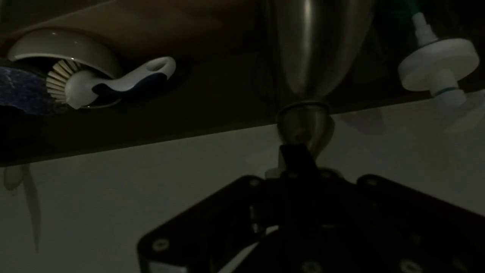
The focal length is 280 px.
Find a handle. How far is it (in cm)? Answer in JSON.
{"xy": [152, 74], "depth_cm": 34.2}
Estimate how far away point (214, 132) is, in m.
0.383
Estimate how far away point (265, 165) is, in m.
0.354
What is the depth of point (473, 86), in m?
0.305
